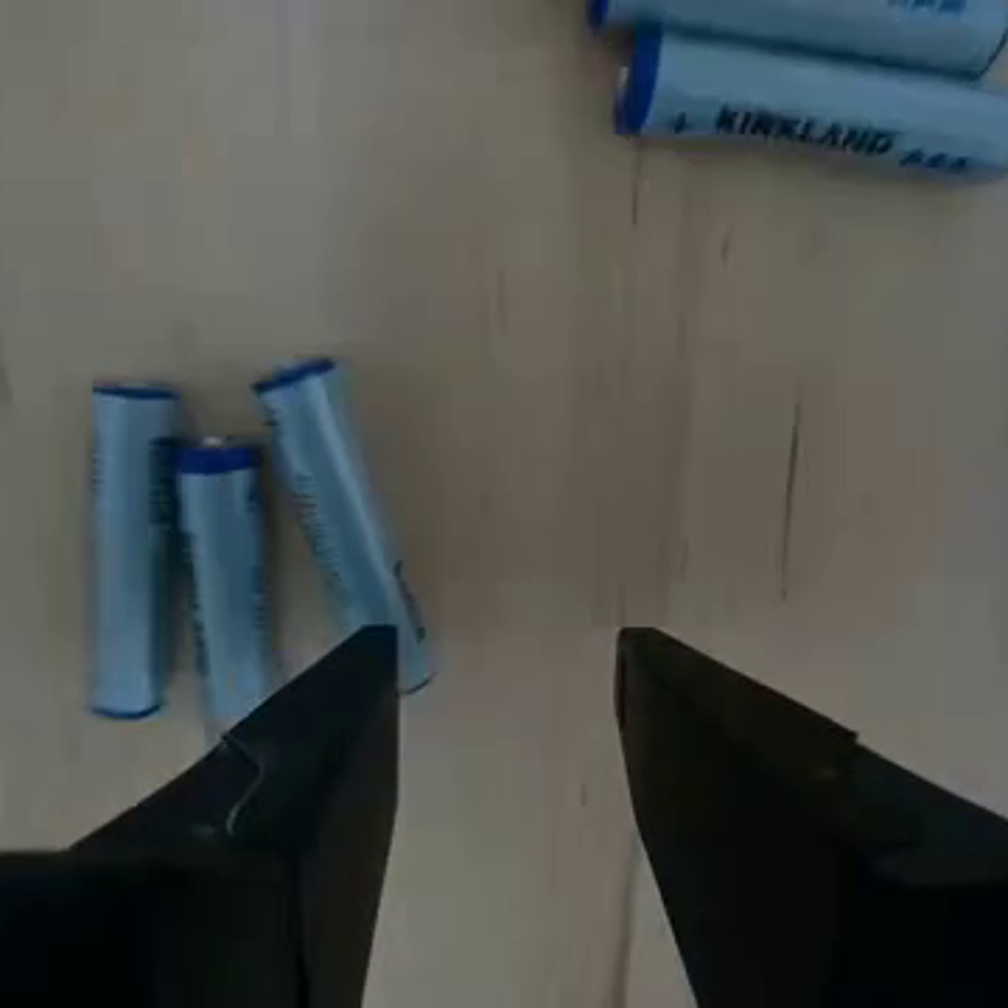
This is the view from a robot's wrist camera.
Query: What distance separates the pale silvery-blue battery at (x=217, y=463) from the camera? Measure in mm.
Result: The pale silvery-blue battery at (x=217, y=463) sits about 109mm away.
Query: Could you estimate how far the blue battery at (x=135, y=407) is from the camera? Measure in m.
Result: It's about 0.108m away.
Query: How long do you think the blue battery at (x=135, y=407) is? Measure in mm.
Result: Around 43mm long.
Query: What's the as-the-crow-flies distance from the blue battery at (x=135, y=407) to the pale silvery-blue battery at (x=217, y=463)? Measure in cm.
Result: 1.2cm or so.
